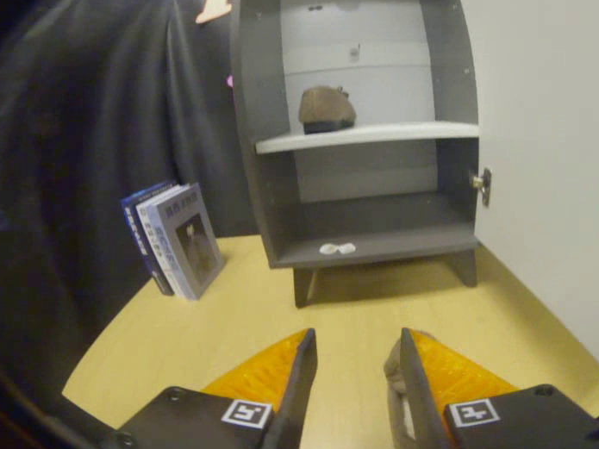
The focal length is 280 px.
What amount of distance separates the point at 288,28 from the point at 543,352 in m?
0.904

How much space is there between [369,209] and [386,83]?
0.340m

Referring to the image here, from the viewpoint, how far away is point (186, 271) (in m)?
0.558

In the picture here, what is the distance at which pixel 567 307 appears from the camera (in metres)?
0.176

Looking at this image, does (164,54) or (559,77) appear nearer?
(559,77)

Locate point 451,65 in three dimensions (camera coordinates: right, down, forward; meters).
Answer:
(0.266, -0.354, 0.400)

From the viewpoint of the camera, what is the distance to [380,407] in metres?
0.280

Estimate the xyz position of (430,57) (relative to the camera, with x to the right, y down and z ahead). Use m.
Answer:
(0.272, -0.448, 0.489)

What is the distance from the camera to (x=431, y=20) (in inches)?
16.20

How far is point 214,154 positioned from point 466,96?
0.777 meters

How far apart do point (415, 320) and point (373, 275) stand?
16.9 centimetres

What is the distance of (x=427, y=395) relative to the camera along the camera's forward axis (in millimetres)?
74

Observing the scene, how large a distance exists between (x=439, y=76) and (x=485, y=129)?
0.264 m

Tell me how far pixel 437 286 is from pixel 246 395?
50.7cm

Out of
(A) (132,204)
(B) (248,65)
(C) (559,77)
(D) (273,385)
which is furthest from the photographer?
(A) (132,204)

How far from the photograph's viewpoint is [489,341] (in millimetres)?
330

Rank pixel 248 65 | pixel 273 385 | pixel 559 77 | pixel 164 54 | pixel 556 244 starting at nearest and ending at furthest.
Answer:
pixel 273 385, pixel 559 77, pixel 556 244, pixel 248 65, pixel 164 54

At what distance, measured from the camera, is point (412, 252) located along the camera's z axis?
1.350ft

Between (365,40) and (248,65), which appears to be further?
(365,40)

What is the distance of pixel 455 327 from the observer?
0.382 metres

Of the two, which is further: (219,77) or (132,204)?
(219,77)

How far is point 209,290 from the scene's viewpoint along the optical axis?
60.7 cm

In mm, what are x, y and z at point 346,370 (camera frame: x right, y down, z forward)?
(56, 241, 354)
